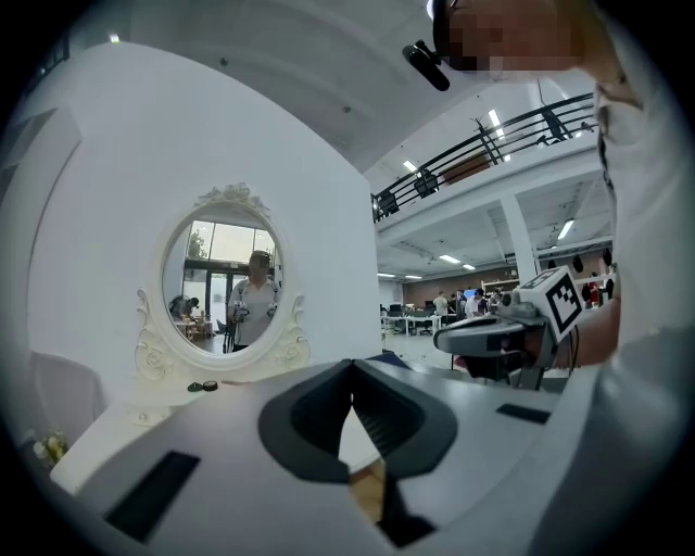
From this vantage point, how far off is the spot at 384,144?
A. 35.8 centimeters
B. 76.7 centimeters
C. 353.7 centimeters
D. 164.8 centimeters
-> C
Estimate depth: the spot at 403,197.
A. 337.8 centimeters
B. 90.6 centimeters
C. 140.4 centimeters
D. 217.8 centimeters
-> A
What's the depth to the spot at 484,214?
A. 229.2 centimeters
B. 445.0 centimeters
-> A
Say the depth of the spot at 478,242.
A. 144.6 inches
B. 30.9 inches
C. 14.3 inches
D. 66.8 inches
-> A
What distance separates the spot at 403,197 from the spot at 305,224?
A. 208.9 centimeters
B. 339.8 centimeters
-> B
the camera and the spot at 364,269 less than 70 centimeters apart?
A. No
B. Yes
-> A
